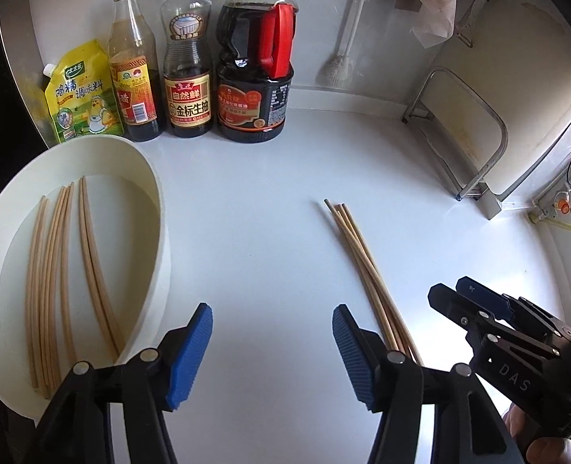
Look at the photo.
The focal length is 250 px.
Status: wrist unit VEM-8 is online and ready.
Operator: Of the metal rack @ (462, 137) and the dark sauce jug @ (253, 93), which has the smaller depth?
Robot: The dark sauce jug
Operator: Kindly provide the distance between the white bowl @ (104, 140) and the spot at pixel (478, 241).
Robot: 54.6cm
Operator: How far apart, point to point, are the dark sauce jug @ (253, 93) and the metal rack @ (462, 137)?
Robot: 35.4cm
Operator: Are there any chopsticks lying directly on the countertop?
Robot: Yes, there are.
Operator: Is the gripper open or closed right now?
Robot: It's open.
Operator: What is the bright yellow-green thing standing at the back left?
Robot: It's a plastic pouch with a spout and Chinese writing on it.
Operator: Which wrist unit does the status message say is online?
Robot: The status message says wrist unit VEM-8 is online.
